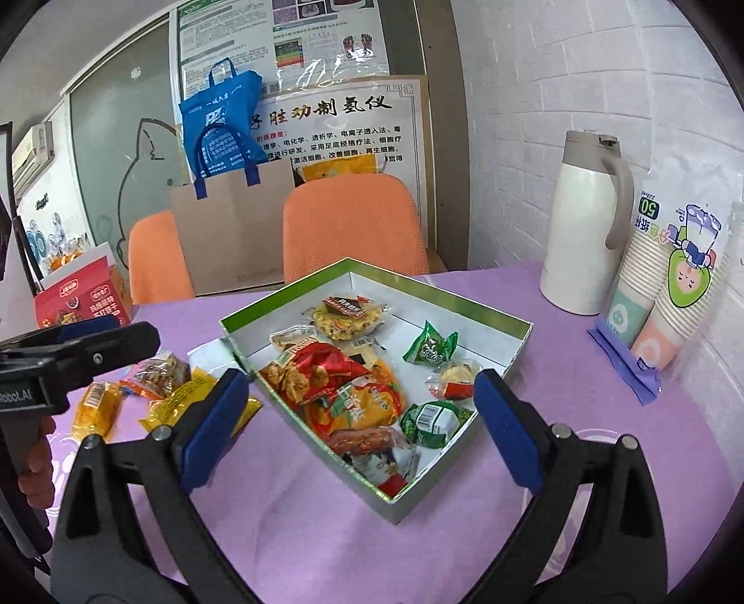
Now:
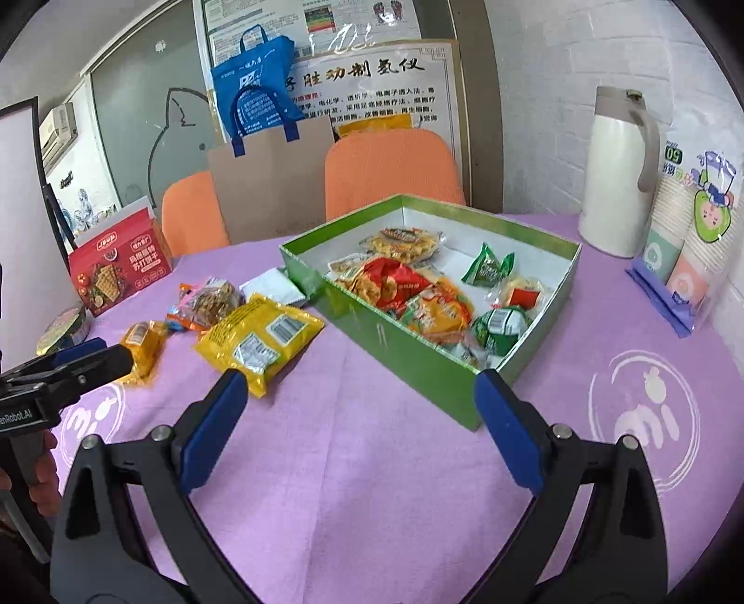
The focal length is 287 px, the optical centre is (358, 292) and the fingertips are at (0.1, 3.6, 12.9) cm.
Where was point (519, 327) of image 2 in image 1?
[447, 428]
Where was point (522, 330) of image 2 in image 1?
[450, 432]
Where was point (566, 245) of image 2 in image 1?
[516, 323]
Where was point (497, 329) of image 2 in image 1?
[425, 427]
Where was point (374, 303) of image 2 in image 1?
[302, 395]
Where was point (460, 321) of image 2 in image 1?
[391, 412]
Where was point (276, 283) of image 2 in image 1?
[218, 356]
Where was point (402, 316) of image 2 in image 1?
[333, 404]
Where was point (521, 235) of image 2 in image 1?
[468, 311]
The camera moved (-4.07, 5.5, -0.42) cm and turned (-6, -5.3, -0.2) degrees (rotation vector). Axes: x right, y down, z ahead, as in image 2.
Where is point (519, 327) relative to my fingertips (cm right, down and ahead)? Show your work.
In image 1: (447, 428)
Lens distortion: too large to triangulate
Depth ≈ 19.9 cm
Right of the camera ≈ 12.6 cm
Down from the camera ≈ 2.8 cm
From the fingertips = (right, down, depth) − fingertips = (12.6, 2.8, 19.9) − (0.1, 3.6, 12.9) = (12.5, -0.8, 7.0) cm
Is that point where the fingertips would close? no
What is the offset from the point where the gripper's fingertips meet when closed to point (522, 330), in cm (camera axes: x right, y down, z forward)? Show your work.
In image 1: (450, 432)
Lens distortion: too large to triangulate
Depth ≈ 19.8 cm
Right of the camera ≈ 12.9 cm
Down from the camera ≈ 3.0 cm
From the fingertips = (right, down, depth) − fingertips = (12.9, 3.0, 19.8) − (0.1, 3.6, 12.9) = (12.8, -0.6, 6.9) cm
Is that point where the fingertips would close? no
